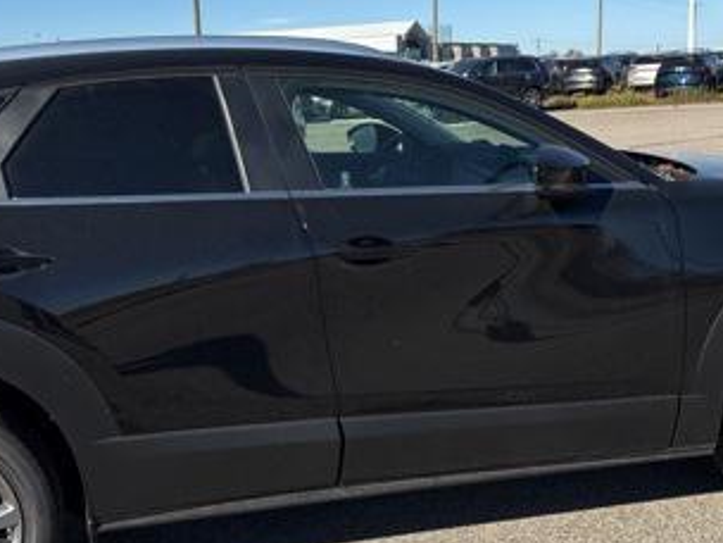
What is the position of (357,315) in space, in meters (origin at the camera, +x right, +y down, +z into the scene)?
(-0.01, 0.13, 3.44)

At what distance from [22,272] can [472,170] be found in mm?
1446

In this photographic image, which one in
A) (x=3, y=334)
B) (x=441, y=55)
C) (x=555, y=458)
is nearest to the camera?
(x=3, y=334)

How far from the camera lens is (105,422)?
3.28 meters

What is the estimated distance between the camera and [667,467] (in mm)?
4548

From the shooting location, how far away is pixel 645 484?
4.39 meters

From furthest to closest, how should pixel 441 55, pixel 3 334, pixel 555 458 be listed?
pixel 441 55
pixel 555 458
pixel 3 334

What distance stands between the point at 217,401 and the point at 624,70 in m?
43.2

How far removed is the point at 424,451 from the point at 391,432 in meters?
0.13

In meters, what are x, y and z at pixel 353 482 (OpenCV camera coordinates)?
(-0.03, 0.64, 3.53)

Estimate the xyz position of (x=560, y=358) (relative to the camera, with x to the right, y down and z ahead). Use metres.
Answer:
(0.62, 0.27, 3.67)

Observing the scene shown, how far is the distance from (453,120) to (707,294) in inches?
39.3

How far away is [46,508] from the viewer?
3.28m

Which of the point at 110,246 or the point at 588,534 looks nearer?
the point at 110,246

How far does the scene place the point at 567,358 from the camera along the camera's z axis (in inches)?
145

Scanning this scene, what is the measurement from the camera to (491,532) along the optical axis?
402 cm

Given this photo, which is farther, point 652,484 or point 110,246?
point 652,484

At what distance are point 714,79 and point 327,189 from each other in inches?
1491

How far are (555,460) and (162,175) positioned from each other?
5.06ft

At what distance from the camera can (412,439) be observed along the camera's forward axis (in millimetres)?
3536

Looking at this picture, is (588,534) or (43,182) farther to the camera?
(588,534)

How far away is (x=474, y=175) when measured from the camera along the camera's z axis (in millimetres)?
3703

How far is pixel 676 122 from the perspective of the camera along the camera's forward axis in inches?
906
